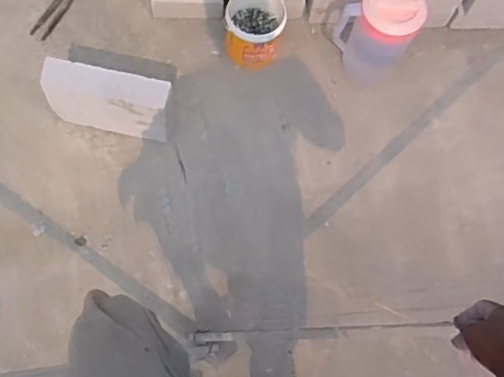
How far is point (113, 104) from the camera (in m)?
1.313
